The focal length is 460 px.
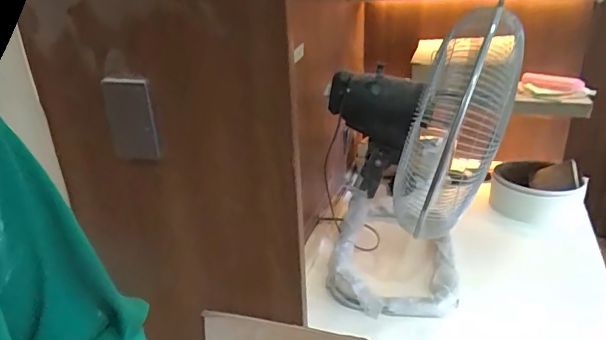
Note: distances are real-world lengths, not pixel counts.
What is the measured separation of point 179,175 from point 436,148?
873 mm

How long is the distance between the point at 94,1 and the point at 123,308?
0.448 meters

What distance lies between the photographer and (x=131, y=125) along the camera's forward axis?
0.695 meters

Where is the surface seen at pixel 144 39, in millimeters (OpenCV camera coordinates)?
(-215, -178, 628)

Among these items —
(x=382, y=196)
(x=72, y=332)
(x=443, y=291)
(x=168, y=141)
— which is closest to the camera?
(x=72, y=332)

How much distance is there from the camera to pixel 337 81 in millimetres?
910

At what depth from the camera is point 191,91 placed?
670mm

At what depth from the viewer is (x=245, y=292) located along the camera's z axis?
2.517ft

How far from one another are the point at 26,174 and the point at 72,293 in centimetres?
9.0

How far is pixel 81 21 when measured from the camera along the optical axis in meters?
0.630

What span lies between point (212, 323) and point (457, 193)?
0.669 m

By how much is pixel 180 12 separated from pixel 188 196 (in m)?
0.297

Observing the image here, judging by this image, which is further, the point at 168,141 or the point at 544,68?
the point at 544,68

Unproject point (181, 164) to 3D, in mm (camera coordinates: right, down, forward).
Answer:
(-192, -9, 732)

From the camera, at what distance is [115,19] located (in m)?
0.617

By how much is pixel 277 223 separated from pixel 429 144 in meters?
0.814

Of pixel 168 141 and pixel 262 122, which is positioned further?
pixel 168 141

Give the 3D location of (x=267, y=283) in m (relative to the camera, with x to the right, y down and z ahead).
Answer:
(-0.058, 0.183, 0.747)

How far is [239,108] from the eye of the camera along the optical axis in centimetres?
64.0

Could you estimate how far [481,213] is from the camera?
1.238 metres

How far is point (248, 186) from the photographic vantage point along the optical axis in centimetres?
69.1

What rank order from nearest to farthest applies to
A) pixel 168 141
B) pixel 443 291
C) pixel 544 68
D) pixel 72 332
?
pixel 72 332 → pixel 168 141 → pixel 443 291 → pixel 544 68
